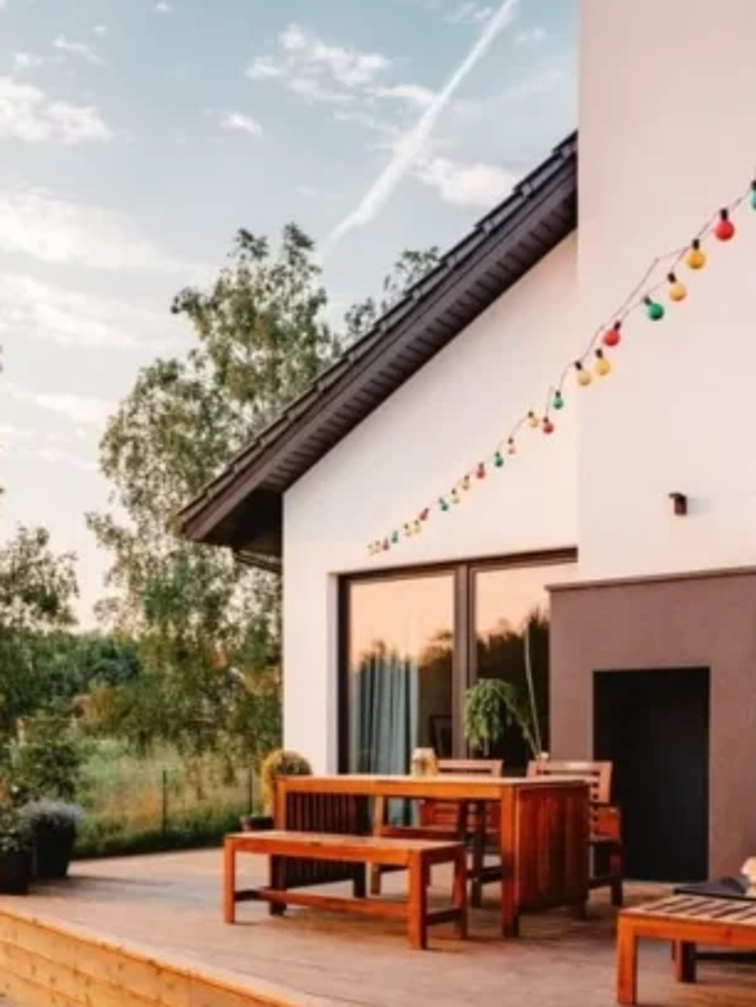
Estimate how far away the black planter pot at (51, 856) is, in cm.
888.3
